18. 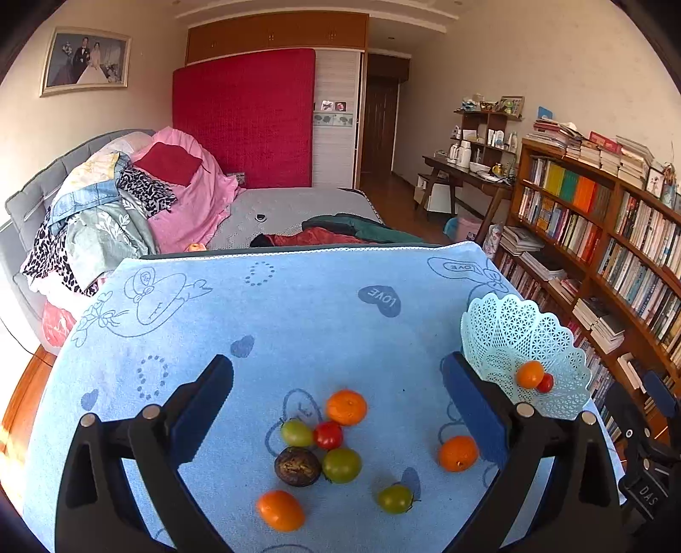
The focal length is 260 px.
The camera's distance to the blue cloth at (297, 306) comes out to 14.8 inches.
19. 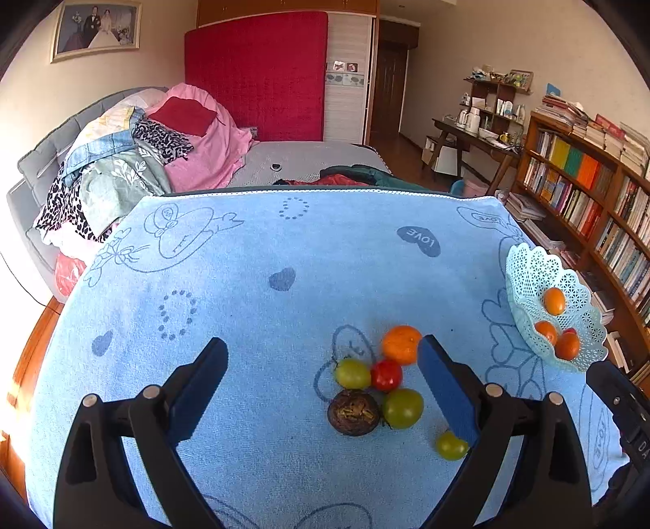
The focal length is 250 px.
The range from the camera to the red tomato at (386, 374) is 7.5 inches.
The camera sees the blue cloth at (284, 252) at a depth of 12.5 inches.
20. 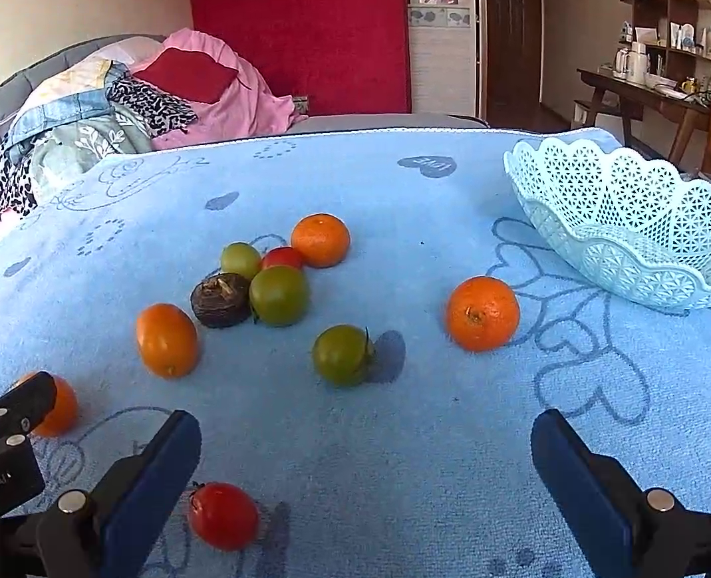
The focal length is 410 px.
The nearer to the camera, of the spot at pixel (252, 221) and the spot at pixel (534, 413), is the spot at pixel (534, 413).
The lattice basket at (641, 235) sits 11.0 inches from the camera.
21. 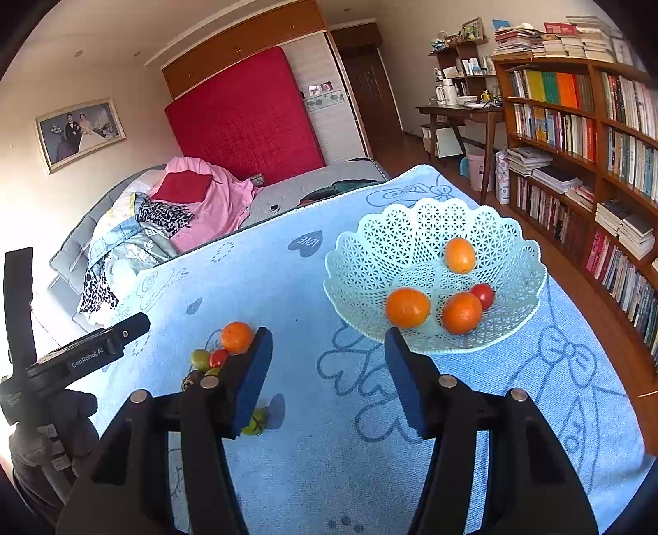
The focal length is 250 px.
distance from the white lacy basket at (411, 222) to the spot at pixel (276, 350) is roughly 8.7 inches
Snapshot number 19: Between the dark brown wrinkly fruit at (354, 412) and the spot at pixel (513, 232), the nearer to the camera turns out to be the dark brown wrinkly fruit at (354, 412).
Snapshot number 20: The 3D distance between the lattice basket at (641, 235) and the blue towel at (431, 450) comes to 10.3 inches.
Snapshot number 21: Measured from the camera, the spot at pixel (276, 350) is 10.4 inches away.
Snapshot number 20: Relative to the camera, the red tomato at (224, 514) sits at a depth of 4.9 inches.
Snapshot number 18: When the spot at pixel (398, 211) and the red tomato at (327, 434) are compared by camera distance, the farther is the spot at pixel (398, 211).
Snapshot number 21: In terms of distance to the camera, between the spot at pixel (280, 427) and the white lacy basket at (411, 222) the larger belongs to the white lacy basket at (411, 222).
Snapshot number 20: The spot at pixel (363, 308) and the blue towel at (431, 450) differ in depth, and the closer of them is the blue towel at (431, 450).
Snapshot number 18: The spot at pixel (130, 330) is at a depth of 11.4 inches.
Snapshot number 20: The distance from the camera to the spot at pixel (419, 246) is 11.4 inches.
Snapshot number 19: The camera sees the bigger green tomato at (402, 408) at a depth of 6.4 inches.
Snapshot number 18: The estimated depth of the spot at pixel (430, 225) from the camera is 105.9 inches.
